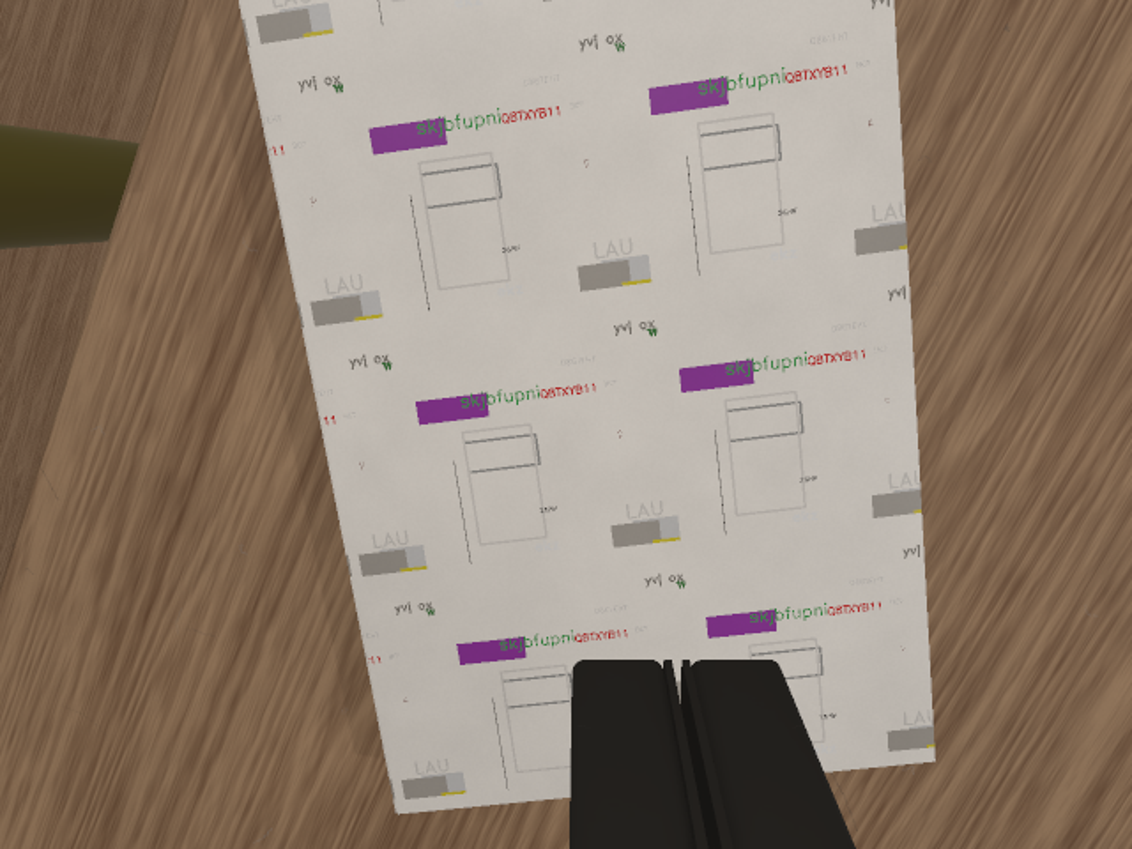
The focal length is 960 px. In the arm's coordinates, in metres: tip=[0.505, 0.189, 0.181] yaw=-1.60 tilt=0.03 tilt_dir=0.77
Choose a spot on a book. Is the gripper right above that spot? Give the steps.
Book: at (605, 359)
Going straight down, the gripper lands at: (627, 404)
Gap right in the picture ~ -0.006 m
Gap up in the picture ~ 0.013 m
Picture right, in the arm's axes = (cos(yaw), sin(yaw)) = (cos(-1.60), sin(-1.60)) = (-0.029, -1.000)
Picture up, in the arm's axes = (-sin(yaw), cos(yaw)) = (1.000, -0.029)
Move = gap right * picture right + gap up * picture up = -0.006 * (-0.029, -1.000) + 0.013 * (1.000, -0.029) = (0.013, 0.006) m
Goal = tip + move = (0.505, 0.189) + (0.013, 0.006) = (0.518, 0.195) m
Length of the move = sqrt(0.013**2 + 0.006**2) = 0.014 m
Lined up (within 0.02 m)? 0.014 < 0.02, so yes
